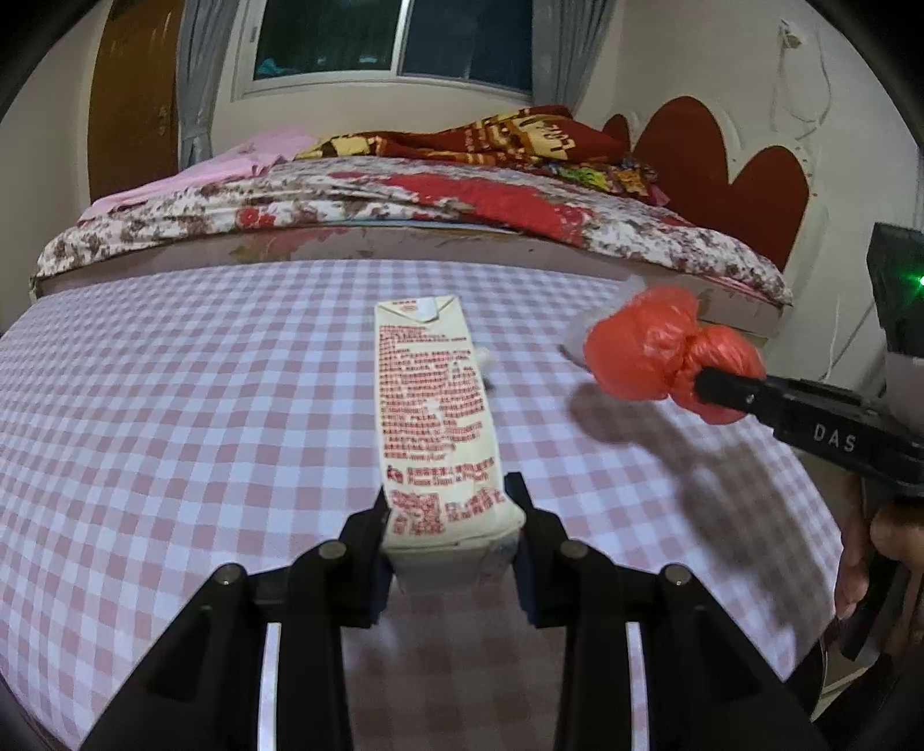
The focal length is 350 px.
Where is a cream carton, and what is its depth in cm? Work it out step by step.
Position in the image: (430, 404)
Edges: (378, 446), (496, 439)
Span in pixels = √((496 − 378)² + (446 − 439)²) = 118 px
Physical span ≈ 3.4 cm
Distance from the camera = focal length × physical span ÷ span in pixels = 350 × 3.4 ÷ 118 = 10.1 cm
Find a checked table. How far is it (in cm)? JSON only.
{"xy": [172, 404], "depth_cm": 20.2}
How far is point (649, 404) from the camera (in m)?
0.268
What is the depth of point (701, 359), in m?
0.155
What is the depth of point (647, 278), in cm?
56.0
